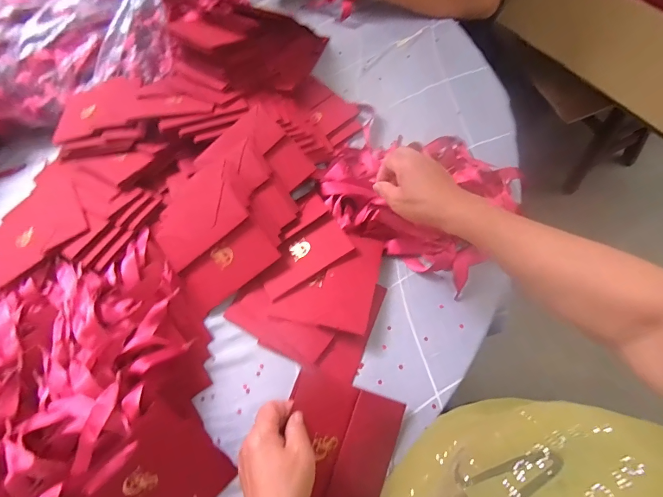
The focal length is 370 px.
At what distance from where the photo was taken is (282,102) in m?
0.64

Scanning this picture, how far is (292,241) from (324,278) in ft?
0.27

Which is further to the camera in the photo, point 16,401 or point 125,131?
point 125,131

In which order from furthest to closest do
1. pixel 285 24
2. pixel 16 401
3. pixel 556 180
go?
pixel 556 180 > pixel 285 24 > pixel 16 401

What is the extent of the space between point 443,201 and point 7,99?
88.1 cm

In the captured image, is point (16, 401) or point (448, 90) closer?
point (16, 401)

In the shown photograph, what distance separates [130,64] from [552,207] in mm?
2017

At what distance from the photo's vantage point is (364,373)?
0.48 meters

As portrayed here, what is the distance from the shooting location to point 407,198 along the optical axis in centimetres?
41.2

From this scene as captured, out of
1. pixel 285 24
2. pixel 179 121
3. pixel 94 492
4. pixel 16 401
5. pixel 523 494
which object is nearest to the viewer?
pixel 523 494

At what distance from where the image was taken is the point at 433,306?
504mm

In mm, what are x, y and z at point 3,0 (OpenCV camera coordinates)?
(-675, -510, 753)

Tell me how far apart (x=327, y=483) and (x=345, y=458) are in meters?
0.03

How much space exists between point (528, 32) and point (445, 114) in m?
0.59

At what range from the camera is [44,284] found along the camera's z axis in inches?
20.92

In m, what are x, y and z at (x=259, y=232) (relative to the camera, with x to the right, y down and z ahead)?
(-0.103, -0.024, 0.526)

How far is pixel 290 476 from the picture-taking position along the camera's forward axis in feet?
1.04

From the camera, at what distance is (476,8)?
771mm

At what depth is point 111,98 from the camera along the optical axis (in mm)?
656

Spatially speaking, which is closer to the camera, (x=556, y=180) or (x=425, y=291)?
(x=425, y=291)

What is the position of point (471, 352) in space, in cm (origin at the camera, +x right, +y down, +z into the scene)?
(18.1, 13.5, 47.4)

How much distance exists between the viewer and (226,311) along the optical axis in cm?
53.9

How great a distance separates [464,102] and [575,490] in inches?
24.50
